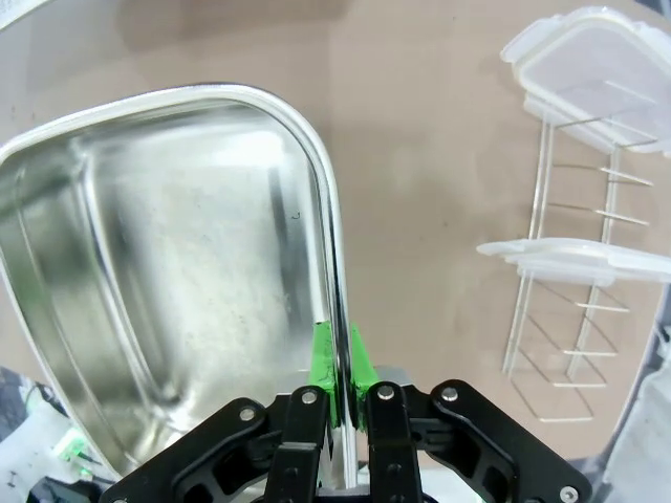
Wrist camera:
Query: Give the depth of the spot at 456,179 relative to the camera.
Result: 0.347 m
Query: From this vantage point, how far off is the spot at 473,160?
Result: 0.341 m
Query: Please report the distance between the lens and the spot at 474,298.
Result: 0.371 m
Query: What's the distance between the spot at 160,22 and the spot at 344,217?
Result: 0.300 m
